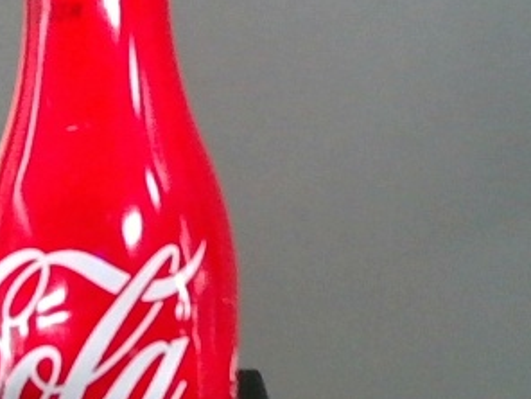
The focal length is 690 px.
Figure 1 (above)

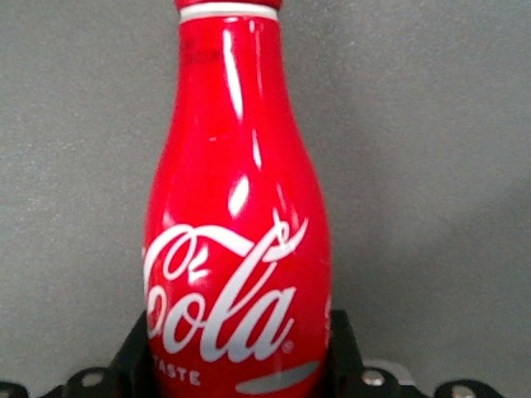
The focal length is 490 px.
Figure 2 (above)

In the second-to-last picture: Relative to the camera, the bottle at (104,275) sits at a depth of 10.9 centimetres.
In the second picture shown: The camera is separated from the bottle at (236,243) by 11.0 centimetres.
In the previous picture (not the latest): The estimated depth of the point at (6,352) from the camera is 11.2 centimetres.
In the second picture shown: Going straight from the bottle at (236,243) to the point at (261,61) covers 4.3 centimetres.
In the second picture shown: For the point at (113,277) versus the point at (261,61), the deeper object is the point at (113,277).
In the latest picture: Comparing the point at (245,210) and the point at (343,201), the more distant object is the point at (343,201).
